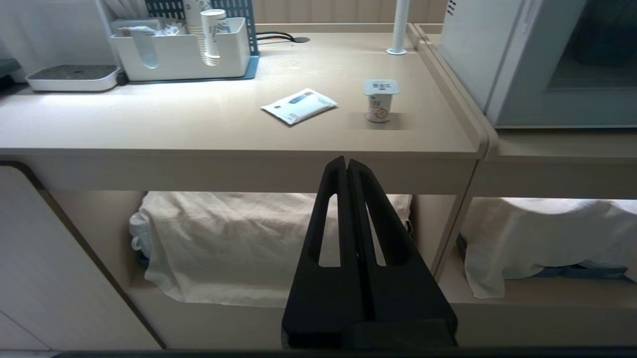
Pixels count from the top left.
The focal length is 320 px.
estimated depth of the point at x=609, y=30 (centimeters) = 61.9
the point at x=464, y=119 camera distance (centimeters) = 57.9
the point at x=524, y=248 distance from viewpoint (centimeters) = 81.8
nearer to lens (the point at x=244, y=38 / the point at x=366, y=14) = point at x=244, y=38
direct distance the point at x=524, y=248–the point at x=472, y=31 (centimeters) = 55.0
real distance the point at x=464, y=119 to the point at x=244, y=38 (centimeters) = 53.8
